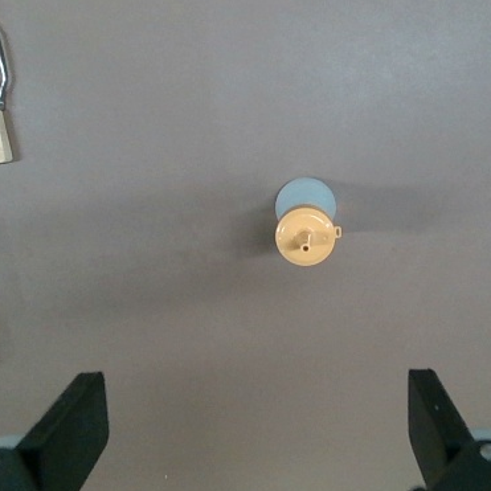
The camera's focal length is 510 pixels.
how much further forward from the gripper tips to the bottle at pixel x=309, y=230
28.6 cm
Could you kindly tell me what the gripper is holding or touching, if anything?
The gripper doesn't appear to be holding or touching anything.
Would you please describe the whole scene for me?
The view looks down on a mostly empty grey surface, where a rounded object with a yellow-orange top and a light blue body stands right of centre, casting soft shadows. Part of an object with a pale handle-like end and a shiny metal section is visible at the left edge. Two black gripper fingers reach in from the bottom left and bottom right.
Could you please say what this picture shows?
It shows a plain grey surface seen from above, with a light blue and yellow-orange container-like object on it and two black gripper fingers at the bottom edge.
